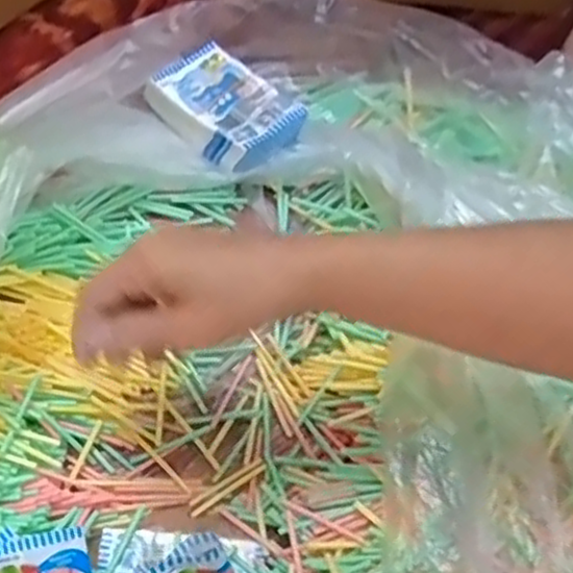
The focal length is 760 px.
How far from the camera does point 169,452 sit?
0.502 meters

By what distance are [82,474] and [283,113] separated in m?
0.303

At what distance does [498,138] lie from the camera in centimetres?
61.4

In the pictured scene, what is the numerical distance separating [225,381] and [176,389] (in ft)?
0.113

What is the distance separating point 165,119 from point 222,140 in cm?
6.0

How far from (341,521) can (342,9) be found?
14.88 inches

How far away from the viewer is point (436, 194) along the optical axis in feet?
1.665

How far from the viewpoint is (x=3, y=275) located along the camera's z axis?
1.762 feet

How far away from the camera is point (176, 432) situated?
50.8 cm

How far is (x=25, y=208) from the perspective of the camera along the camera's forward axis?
543 millimetres

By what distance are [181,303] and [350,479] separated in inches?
6.91

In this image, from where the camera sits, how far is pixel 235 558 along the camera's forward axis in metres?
0.449

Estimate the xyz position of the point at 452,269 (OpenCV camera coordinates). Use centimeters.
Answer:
(7.2, -0.4, 35.9)

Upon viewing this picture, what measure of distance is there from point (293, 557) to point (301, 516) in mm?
28

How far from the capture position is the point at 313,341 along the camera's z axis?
1.775ft

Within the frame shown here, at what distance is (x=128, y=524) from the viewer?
0.464 m

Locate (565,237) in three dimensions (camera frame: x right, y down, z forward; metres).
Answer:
(0.122, -0.018, 0.369)

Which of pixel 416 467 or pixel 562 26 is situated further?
pixel 562 26

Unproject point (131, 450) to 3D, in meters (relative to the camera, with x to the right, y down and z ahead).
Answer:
(-0.106, 0.112, 0.497)
